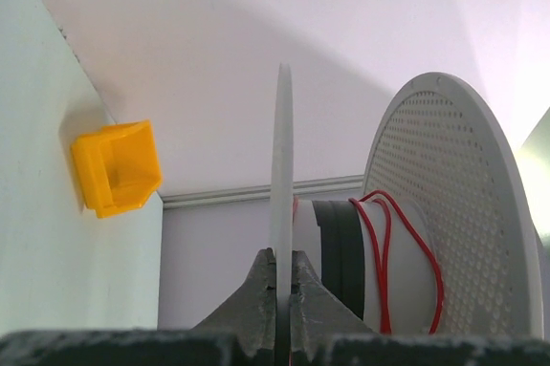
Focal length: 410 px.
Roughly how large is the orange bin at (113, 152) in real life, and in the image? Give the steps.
Real span ~ 12.7 cm
Edge pixels: (108, 126), (129, 210)
Span in the image = sqrt((129 - 108)**2 + (210 - 126)**2) = 87 px
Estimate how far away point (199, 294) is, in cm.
96.9
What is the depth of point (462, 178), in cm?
14.4
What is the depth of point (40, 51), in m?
0.54
